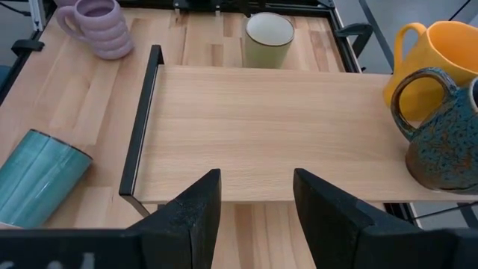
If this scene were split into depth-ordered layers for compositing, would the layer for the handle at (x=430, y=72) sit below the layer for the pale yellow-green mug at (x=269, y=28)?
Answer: no
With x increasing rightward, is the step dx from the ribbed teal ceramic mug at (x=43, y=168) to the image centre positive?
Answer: yes
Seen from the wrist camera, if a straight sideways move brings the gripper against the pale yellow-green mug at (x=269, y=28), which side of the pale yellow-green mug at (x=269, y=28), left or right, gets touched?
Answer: left
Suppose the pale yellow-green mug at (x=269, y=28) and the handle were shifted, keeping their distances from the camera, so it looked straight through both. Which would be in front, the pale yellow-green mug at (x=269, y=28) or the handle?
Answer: the handle
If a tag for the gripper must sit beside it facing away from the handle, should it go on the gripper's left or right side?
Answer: left
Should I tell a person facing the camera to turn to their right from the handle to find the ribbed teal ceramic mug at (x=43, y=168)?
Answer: yes
